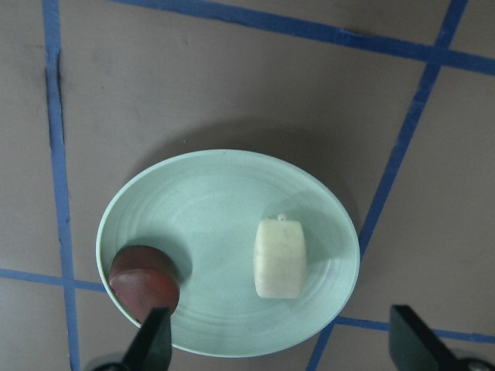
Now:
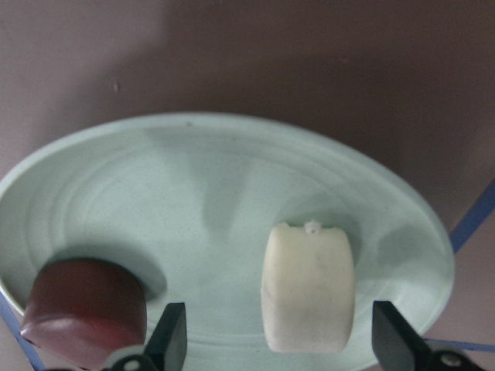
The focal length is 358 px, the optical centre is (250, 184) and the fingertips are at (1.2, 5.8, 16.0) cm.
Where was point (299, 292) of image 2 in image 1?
[274, 248]
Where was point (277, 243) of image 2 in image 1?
[262, 225]
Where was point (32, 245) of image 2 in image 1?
[118, 233]
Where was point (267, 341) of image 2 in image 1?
[257, 286]
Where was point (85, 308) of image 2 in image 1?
[150, 266]
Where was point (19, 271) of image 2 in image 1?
[108, 250]
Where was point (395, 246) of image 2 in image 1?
[327, 233]
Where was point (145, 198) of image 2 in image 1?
[189, 203]
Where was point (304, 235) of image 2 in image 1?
[277, 221]
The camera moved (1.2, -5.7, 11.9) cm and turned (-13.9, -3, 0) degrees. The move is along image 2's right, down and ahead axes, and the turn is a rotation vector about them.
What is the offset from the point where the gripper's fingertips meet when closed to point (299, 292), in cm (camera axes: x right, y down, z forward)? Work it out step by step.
In image 1: (274, 248)
Lens distortion: small
Corrected for the turn = (274, 248) rotated by (13.9, 3, 0) degrees = (293, 161)
Parallax in y = 161 − 292 = -131 px
Pixels from centre = 161 − 184 = -23 px
Depth = (focal length × move down − pixels from centre × move ahead) ÷ parallax = (358 × (-5.7) − (-23) × 11.9) ÷ (-131) = (-2040.6 − (-273.7)) ÷ (-131) = -1766.9 ÷ (-131) = 13.5 cm
Right of the camera = (x − centre x) × depth ÷ focal length = (299 − 250) × 13.5 ÷ 358 = 1.8 cm
Down from the camera = (y − centre y) × depth ÷ focal length = (292 − 184) × 13.5 ÷ 358 = 4.1 cm
Offset = (right, down, depth) − fingertips = (1.8, 4.1, 13.5) − (1.2, 5.8, 16.0) = (0.6, -1.7, -2.5) cm
Would the fingertips close on that exact spot? no
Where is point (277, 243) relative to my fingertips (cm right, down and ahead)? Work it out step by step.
In image 1: (262, 225)
Lens distortion: small
Corrected for the turn = (262, 225) rotated by (13.9, 3, 0) degrees = (281, 138)
Parallax in y = 138 − 243 = -105 px
Pixels from centre = 138 − 184 = -46 px
Depth = (focal length × move down − pixels from centre × move ahead) ÷ parallax = (358 × (-5.7) − (-46) × 11.9) ÷ (-105) = (-2040.6 − (-547.4)) ÷ (-105) = -1493.2 ÷ (-105) = 14.2 cm
Right of the camera = (x − centre x) × depth ÷ focal length = (277 − 250) × 14.2 ÷ 358 = 1.1 cm
Down from the camera = (y − centre y) × depth ÷ focal length = (243 − 184) × 14.2 ÷ 358 = 2.3 cm
Offset = (right, down, depth) − fingertips = (1.1, 2.3, 14.2) − (1.2, 5.8, 16.0) = (-0.1, -3.5, -1.8) cm
Would the fingertips close on that exact spot? no
